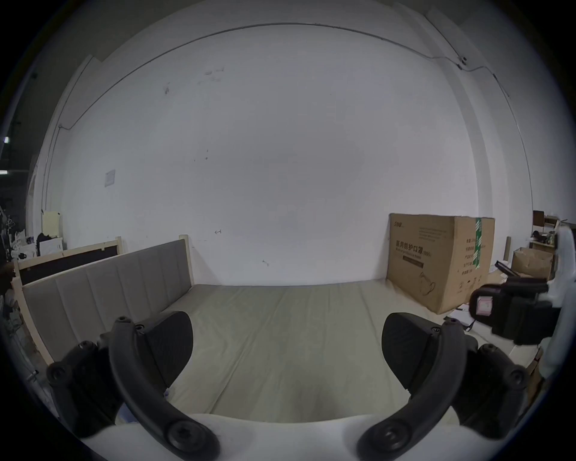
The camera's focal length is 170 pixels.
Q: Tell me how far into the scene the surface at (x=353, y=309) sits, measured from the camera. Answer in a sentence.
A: Seen from the camera, the surface at (x=353, y=309) lies at a depth of 78.1 cm.
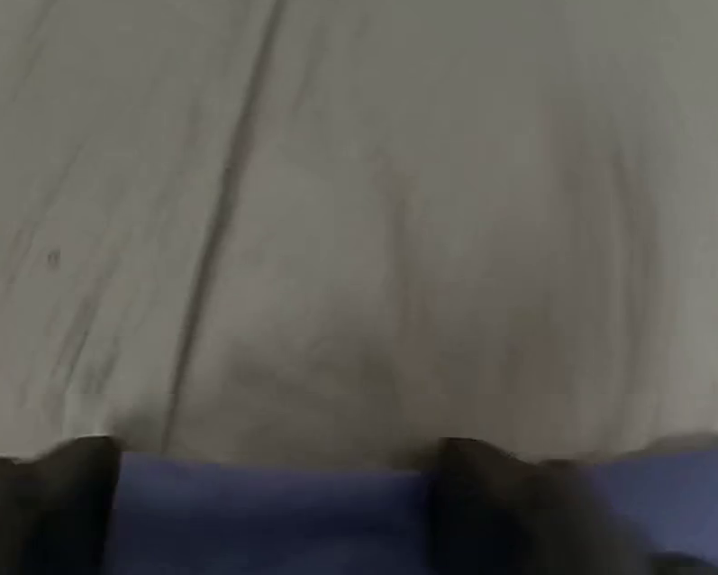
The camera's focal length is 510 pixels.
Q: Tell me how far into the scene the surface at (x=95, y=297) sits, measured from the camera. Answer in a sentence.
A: Seen from the camera, the surface at (x=95, y=297) lies at a depth of 10.7 cm.
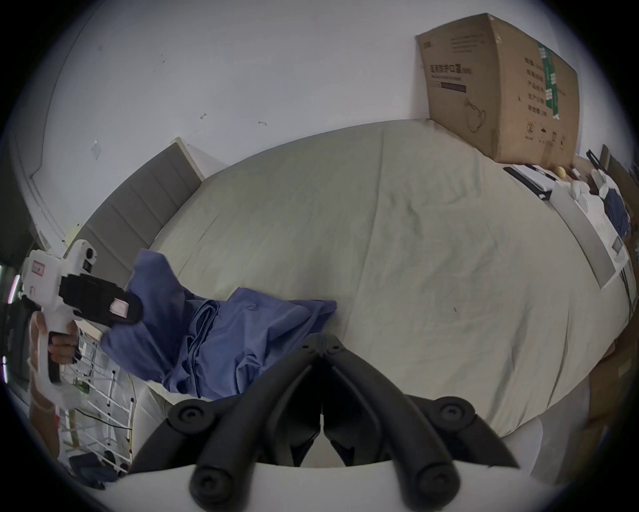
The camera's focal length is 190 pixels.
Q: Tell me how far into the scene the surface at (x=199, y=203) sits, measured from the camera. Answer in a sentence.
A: Seen from the camera, the surface at (x=199, y=203) lies at a depth of 75.5 cm.
